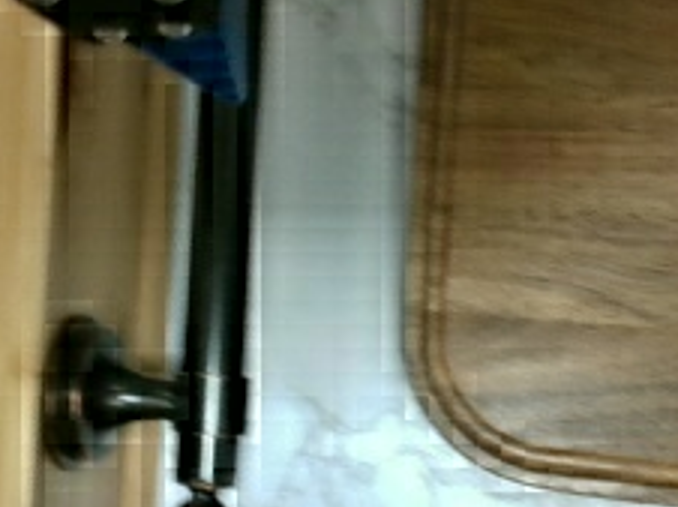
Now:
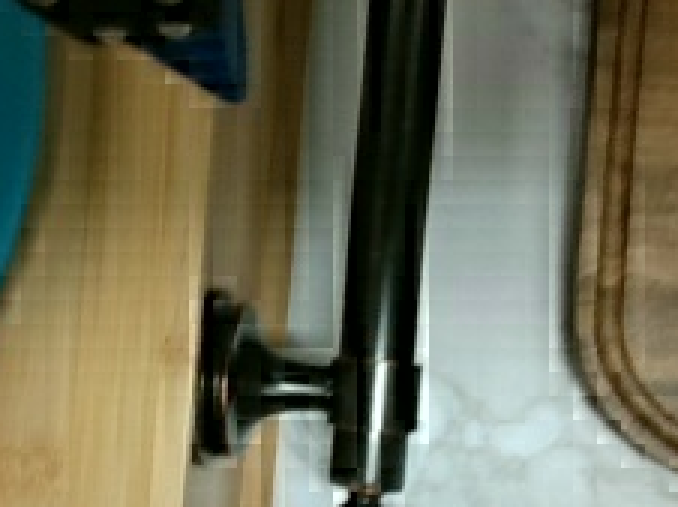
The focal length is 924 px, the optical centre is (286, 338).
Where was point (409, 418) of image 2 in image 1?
[238, 423]
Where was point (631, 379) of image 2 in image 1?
[452, 391]
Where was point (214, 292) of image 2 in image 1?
[74, 317]
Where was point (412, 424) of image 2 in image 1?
[240, 428]
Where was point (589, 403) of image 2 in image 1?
[423, 414]
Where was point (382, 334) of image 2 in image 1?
[213, 351]
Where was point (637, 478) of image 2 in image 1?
[466, 480]
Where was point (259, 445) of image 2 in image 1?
[138, 456]
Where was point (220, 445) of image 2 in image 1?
[76, 451]
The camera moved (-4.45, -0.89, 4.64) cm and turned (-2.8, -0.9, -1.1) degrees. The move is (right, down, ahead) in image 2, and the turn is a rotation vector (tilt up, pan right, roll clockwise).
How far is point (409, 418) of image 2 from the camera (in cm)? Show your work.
Same point in image 1: (238, 423)
Lens distortion: small
Without the rotation = (238, 423) rotated by (2.8, 0.9, 1.1) degrees = (251, 377)
Shift in x = 251 - 409 = -158 px
Pixels from centre = 251 - 286 = -35 px
Depth = (focal length * move right - pixels from centre * move ahead) / shift = (924 * (-4.45) - (-35) * 4.64) / (-158) = (-4111.8 - (-162.4)) / (-158) = -3949.4 / (-158) = 25.0 cm
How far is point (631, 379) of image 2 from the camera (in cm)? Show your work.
Same point in image 1: (452, 391)
Lens distortion: small
Without the rotation = (452, 391) rotated by (2.8, 0.9, 1.1) degrees = (466, 349)
Shift in x = 466 - 631 = -165 px
Pixels from centre = 466 - 286 = 180 px
Depth = (focal length * move right - pixels from centre * move ahead) / shift = (924 * (-4.45) - 180 * 4.64) / (-165) = (-4111.8 - 835.2) / (-165) = -4947 / (-165) = 30.0 cm
